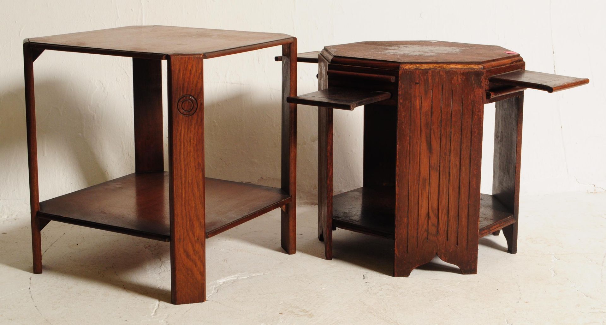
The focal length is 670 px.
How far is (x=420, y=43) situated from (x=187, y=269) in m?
1.37

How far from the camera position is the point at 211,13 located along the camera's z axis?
128 inches

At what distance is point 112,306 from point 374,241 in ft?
3.78

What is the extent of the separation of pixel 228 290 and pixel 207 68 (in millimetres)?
1343

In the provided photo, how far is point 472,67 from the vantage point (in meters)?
2.29

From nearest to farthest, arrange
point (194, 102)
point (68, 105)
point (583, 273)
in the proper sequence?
point (194, 102)
point (583, 273)
point (68, 105)

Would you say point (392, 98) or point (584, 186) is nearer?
point (392, 98)

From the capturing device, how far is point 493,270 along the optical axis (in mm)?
2523

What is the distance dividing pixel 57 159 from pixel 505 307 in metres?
2.22

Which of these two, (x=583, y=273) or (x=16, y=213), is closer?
(x=583, y=273)

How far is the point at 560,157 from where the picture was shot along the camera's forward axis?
11.6ft

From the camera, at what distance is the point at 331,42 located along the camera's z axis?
10.9 ft

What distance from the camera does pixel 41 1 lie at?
3.15 metres

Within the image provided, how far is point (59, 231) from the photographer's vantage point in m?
2.97

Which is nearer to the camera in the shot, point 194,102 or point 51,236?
point 194,102

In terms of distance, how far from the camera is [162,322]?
2.12 meters

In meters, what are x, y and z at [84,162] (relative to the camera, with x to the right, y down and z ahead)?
(-1.08, 0.00, 3.34)

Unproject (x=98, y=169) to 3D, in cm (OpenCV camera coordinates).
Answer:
(-102, 4, 336)

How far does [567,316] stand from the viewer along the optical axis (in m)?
2.15

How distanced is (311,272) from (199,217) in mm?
556

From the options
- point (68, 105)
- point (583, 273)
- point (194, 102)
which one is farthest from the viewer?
point (68, 105)

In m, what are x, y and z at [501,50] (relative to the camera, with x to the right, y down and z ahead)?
(0.77, -0.43, 2.60)

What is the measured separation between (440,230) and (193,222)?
2.88 ft
